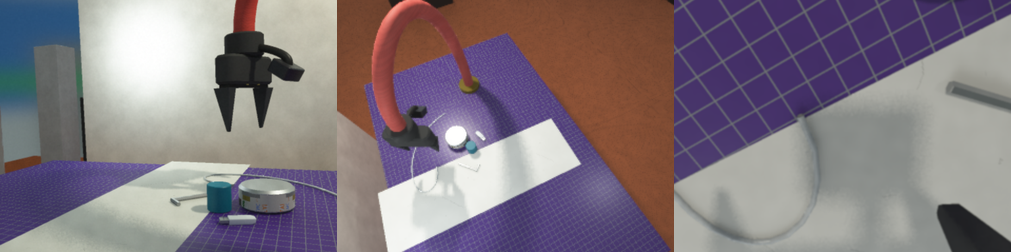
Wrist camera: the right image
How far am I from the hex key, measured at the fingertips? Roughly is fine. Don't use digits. Sixteen centimetres
